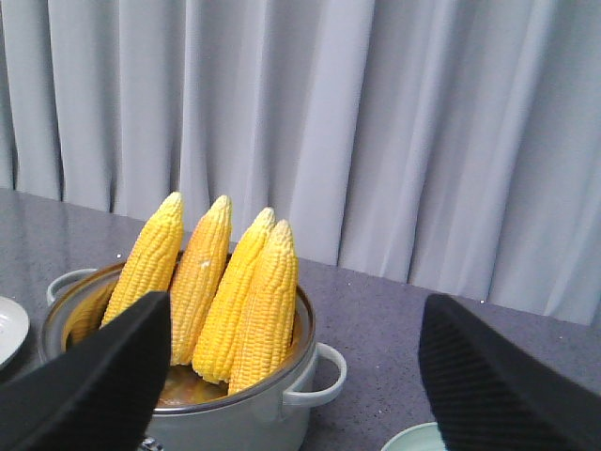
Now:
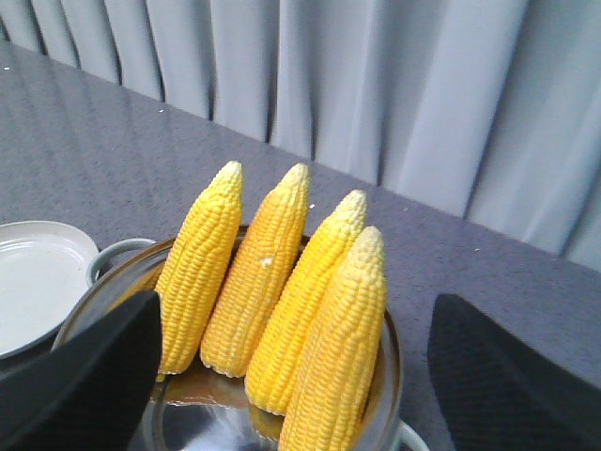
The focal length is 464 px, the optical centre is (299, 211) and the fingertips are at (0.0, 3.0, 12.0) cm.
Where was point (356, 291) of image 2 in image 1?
[278, 259]
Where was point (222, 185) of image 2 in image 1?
[168, 208]
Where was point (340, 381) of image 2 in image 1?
[273, 321]
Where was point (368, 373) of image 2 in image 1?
[291, 316]
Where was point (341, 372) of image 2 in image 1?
[273, 315]
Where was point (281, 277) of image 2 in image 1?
[216, 277]
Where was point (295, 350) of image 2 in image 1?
[234, 322]
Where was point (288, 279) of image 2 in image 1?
[222, 277]
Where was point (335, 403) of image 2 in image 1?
[271, 339]
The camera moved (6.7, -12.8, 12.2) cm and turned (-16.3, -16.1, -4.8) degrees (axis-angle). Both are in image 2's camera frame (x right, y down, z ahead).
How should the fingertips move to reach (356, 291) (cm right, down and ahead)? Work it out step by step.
Same point in image 1: (278, 259)
Lens distortion: small
With the camera's turn undone = (278, 259) rotated by (16.3, 16.1, 4.8) degrees = (413, 128)
Parallax in y = 128 - 291 = -163 px
Pixels from centre = 128 - 211 = -83 px
Depth = (focal length × move down - pixels from centre × move ahead) / parallax = (464 × (-12.8) - (-83) × 12.2) / (-163) = (-5939.2 - (-1012.6)) / (-163) = -4926.6 / (-163) = 30.2 cm
Right of the camera = (x - centre x) × depth / focal length = (356 - 299) × 30.2 / 464 = 3.7 cm
Down from the camera = (y - centre y) × depth / focal length = (291 - 211) × 30.2 / 464 = 5.2 cm
From the fingertips = (right, down, depth) - fingertips = (3.7, 5.2, 30.2) - (0.0, 3.0, 12.0) = (3.7, 2.2, 18.2) cm
Between the fingers? no
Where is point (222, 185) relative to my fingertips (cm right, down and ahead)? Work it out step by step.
Same point in image 1: (168, 208)
Lens distortion: small
With the camera's turn undone = (168, 208) rotated by (16.3, 16.1, 4.8) degrees = (306, 68)
Parallax in y = 68 - 185 = -117 px
Pixels from centre = 68 - 211 = -143 px
Depth = (focal length × move down - pixels from centre × move ahead) / parallax = (464 × (-12.8) - (-143) × 12.2) / (-117) = (-5939.2 - (-1744.6)) / (-117) = -4194.6 / (-117) = 35.9 cm
Right of the camera = (x - centre x) × depth / focal length = (222 - 299) × 35.9 / 464 = -6.0 cm
Down from the camera = (y - centre y) × depth / focal length = (185 - 211) × 35.9 / 464 = -2.0 cm
From the fingertips = (right, down, depth) - fingertips = (-6.0, -2.0, 35.9) - (0.0, 3.0, 12.0) = (-6.0, -5.0, 23.9) cm
Between the fingers? no
